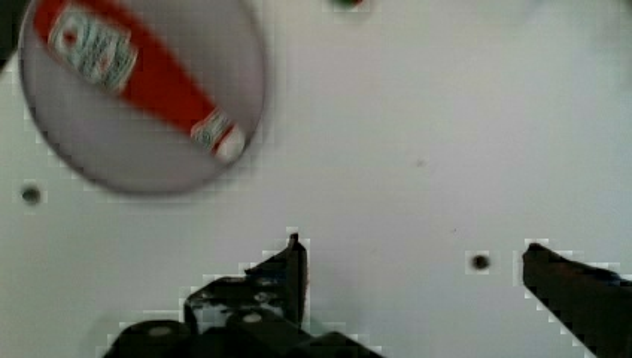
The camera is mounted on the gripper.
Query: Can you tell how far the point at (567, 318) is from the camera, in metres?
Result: 0.142
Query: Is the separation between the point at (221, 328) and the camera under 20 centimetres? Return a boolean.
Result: True
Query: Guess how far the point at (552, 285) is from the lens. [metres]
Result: 0.151
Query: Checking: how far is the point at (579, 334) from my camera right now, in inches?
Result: 5.3
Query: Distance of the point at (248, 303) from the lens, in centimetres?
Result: 11.0
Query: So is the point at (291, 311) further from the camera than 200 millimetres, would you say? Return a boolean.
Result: False
